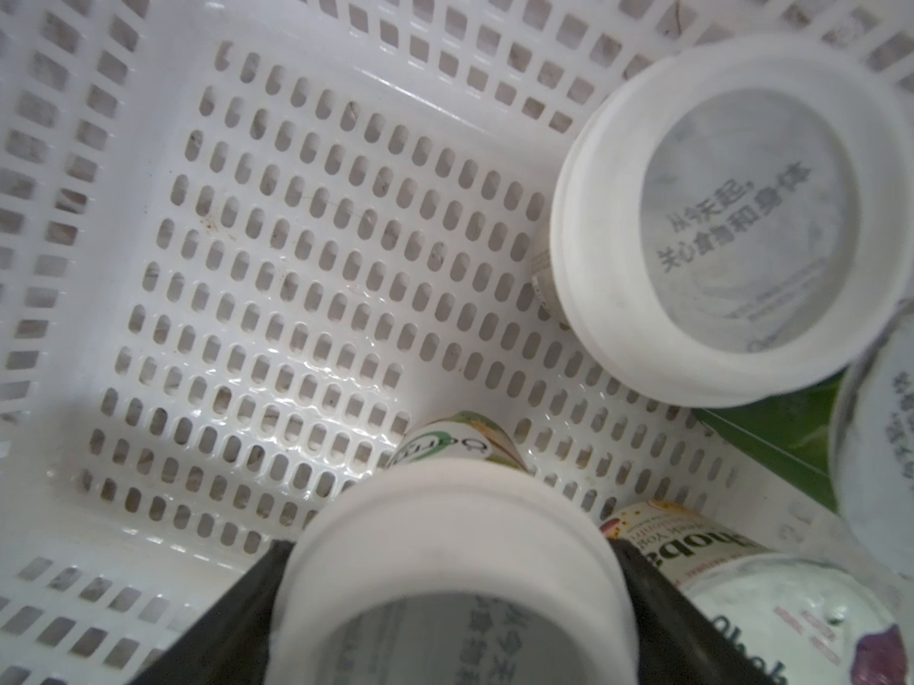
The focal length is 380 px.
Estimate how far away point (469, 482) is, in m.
0.067
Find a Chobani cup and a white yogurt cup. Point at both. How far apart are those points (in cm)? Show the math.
Chobani cup: pixel (811, 626), depth ≈ 10.8 cm
White yogurt cup: pixel (727, 241), depth ≈ 8.0 cm
Difference across the image ≈ 10.4 cm
Depth difference = 10.8 - 8.0 = 2.8 cm
Straight-line distance = √(difference across the image² + depth difference²) = √(10.4² + 2.8²) = 10.8 cm
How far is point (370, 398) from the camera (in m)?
0.151
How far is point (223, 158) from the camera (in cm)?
14.0
